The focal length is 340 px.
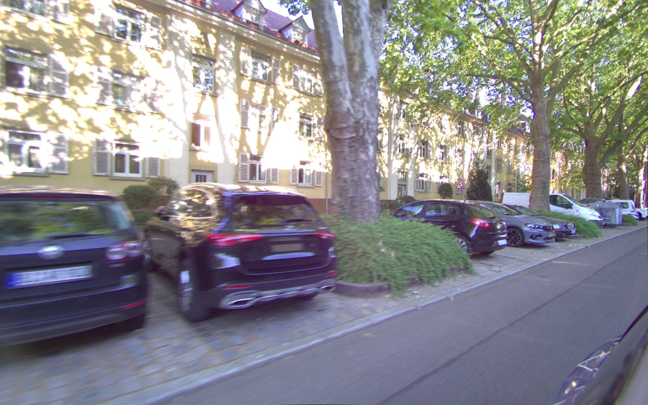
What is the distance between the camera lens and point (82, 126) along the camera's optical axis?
1394 cm

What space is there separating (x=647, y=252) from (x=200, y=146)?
1802 centimetres

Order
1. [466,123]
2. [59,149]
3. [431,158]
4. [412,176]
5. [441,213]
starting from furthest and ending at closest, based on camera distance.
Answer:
[466,123], [431,158], [412,176], [59,149], [441,213]

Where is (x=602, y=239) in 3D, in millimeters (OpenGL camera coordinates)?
(11283, -1552, -13353)

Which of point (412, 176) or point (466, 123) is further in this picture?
point (466, 123)

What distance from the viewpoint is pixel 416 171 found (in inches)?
1168

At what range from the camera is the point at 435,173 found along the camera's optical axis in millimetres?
31830

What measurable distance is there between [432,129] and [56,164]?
28045mm

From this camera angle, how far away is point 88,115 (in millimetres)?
14086

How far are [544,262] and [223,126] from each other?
1521 cm

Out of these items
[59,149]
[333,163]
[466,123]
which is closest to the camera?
[333,163]

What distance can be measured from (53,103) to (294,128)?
11.8 meters

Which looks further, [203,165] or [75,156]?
[203,165]

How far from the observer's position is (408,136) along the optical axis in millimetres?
28633

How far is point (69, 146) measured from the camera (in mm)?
13655

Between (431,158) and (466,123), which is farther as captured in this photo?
(466,123)

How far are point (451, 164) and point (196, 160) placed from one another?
25.8 meters

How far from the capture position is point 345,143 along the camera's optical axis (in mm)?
6845

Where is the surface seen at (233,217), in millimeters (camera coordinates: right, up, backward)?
(-953, -204, -3715)

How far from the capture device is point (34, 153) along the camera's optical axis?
13.3 metres

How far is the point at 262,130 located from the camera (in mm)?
19454

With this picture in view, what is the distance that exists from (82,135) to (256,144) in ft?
26.9

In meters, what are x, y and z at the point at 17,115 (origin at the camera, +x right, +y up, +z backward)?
(-11.39, 3.02, -12.63)
